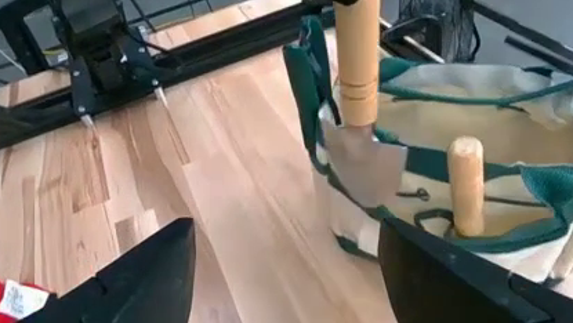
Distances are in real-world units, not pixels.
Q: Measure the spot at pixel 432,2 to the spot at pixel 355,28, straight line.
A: about 167.1 cm
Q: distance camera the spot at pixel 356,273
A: about 39.3 cm
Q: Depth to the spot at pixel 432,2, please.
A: about 167.5 cm
